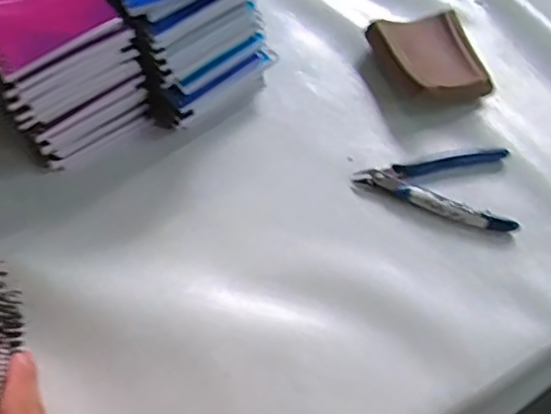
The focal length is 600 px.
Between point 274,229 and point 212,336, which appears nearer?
point 212,336

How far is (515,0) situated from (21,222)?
0.482 metres

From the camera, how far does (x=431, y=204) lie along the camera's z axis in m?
0.445

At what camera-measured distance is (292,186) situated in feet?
1.501

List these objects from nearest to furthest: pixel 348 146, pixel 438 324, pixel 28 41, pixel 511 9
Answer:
pixel 28 41 → pixel 438 324 → pixel 348 146 → pixel 511 9

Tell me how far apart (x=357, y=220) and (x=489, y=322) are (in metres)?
0.114

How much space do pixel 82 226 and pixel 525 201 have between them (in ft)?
1.083

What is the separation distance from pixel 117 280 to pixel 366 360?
0.175 m

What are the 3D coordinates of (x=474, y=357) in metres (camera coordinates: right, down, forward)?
(0.131, 0.099, 0.401)

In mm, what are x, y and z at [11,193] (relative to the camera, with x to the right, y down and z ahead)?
(-199, -10, 440)

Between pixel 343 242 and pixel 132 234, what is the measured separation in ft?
0.505

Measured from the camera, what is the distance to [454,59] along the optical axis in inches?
19.75

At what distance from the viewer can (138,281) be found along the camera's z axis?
1.325ft

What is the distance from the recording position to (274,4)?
0.565 metres

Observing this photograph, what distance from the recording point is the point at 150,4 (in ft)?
1.269

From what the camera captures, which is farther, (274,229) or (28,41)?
(274,229)

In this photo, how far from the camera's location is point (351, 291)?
0.419m

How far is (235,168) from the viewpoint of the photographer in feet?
1.514

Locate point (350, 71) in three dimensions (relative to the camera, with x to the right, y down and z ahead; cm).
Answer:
(6.3, -11.4, 50.6)

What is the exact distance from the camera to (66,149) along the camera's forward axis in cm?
44.0

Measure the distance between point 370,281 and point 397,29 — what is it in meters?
0.218

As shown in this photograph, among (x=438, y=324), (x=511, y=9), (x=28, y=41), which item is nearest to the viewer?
(x=28, y=41)
